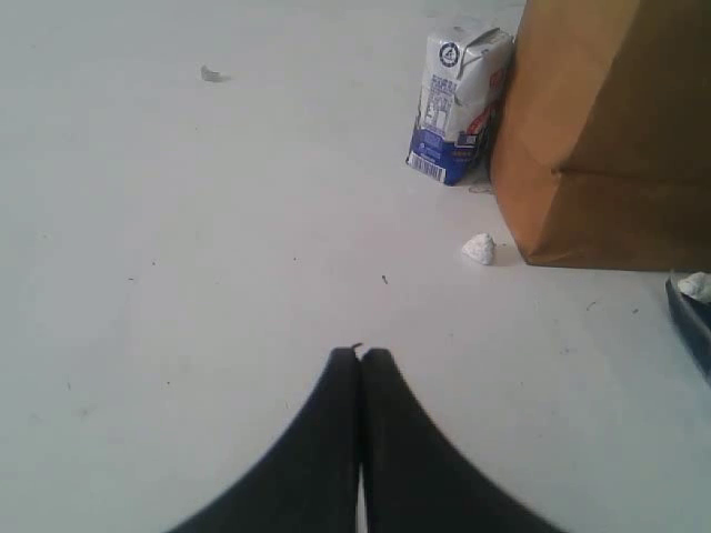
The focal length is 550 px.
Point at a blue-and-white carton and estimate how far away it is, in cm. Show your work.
Pixel: (461, 106)
Opposite edges: (420, 93), (496, 109)
Span in pixels = sqrt((496 - 420)^2 + (109 - 93)^2) = 78 px
True span ≈ 5.2 cm
Depth = focal length * true span / span in pixels = 550 * 5.2 / 78 = 36.7 cm
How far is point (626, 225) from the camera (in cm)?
32.2
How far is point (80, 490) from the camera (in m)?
0.222
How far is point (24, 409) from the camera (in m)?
0.246
